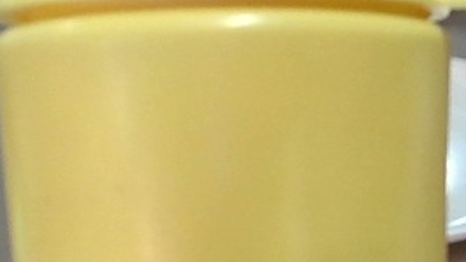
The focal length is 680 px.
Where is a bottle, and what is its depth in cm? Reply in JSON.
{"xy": [222, 57], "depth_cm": 6.7}
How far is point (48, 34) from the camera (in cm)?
7.1
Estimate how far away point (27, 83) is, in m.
0.07
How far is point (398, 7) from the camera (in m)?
0.08
